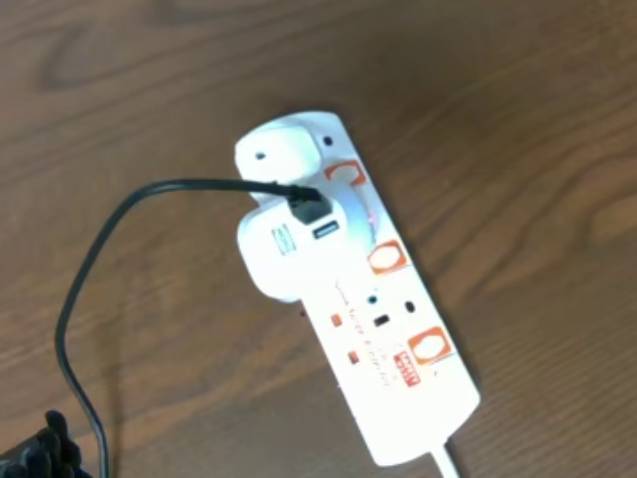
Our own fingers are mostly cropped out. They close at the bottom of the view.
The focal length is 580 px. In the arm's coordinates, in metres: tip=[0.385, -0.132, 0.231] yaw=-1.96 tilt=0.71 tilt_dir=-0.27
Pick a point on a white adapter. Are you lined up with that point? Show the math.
White adapter: at (327, 258)
Spot straight below the gripper: (391, 430)
Gap right in the picture ≈ -0.031 m
Gap up in the picture ≈ 0.083 m
Picture right, in the arm's axes = (cos(yaw), sin(yaw)) = (cos(-1.96), sin(-1.96)) = (-0.379, -0.925)
Picture up, in the arm's axes = (-sin(yaw), cos(yaw)) = (0.925, -0.379)
Move = gap right * picture right + gap up * picture up = -0.031 * (-0.379, -0.925) + 0.083 * (0.925, -0.379) = (0.089, -0.003) m
Goal = tip + move = (0.385, -0.132) + (0.089, -0.003) = (0.474, -0.135) m
Distance to move = sqrt(0.089^2 + (-0.003)^2) = 0.089 m
Lined up (within 0.02 m)? 0.089 >= 0.02, so no
